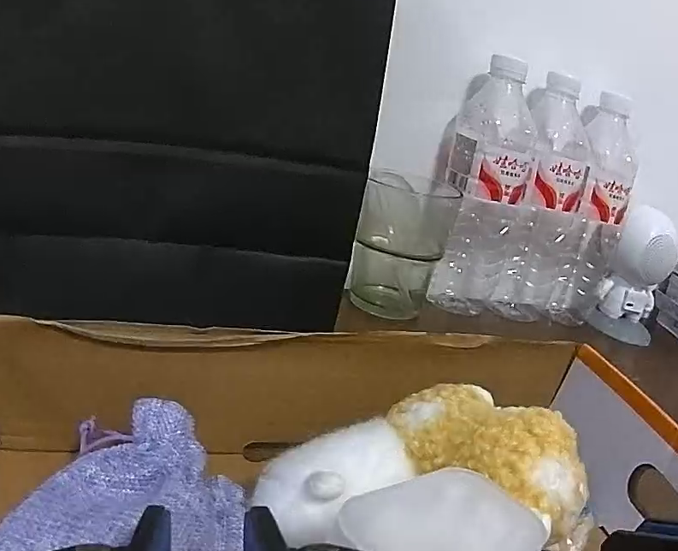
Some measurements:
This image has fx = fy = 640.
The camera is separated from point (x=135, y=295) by 15.7in.
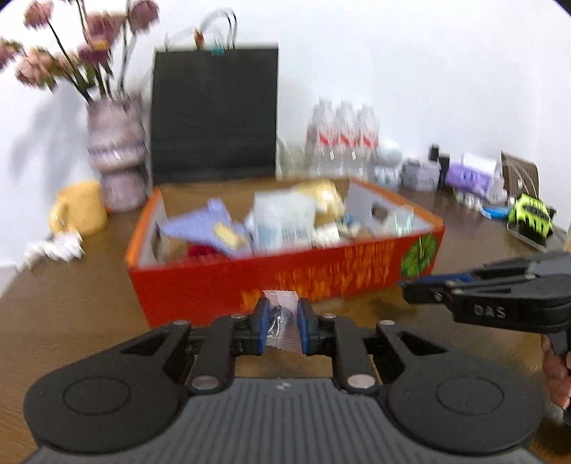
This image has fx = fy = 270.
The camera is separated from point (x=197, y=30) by 18.0in.
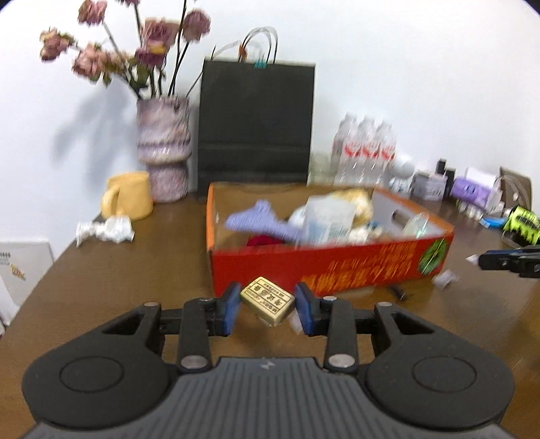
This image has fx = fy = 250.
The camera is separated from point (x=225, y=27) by 19.8in.
